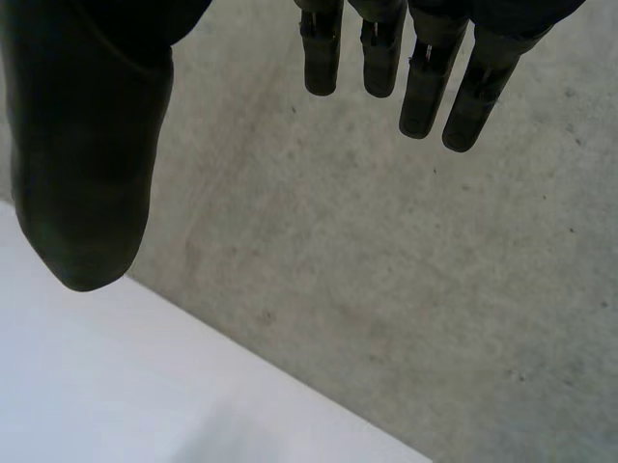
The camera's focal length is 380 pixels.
the surface at <257, 336> distance from viewpoint - 709 millimetres
distance from camera to the surface at <617, 95> - 593 millimetres
further back: the surface at <588, 403> or the surface at <259, 433> - the surface at <588, 403>
the surface at <236, 343> distance to camera - 709 millimetres
the surface at <313, 394> camera distance - 681 millimetres
the surface at <612, 247> z distance from camera - 607 millimetres
